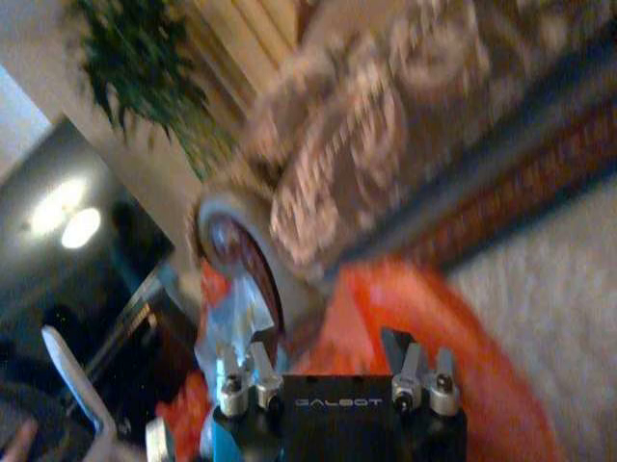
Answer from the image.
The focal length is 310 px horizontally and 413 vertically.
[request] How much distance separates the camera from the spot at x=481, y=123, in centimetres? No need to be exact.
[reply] 53 cm
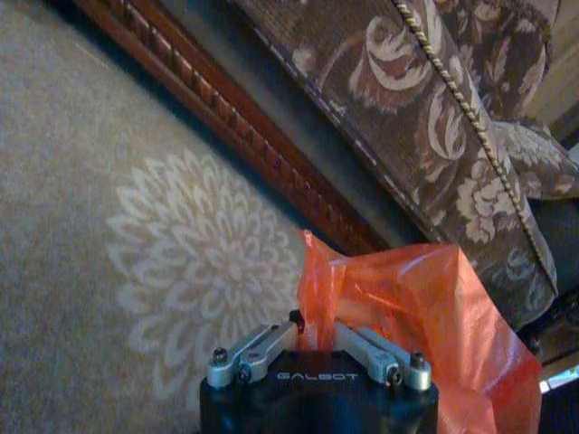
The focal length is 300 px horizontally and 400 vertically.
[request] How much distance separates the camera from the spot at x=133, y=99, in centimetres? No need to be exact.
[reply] 55 cm
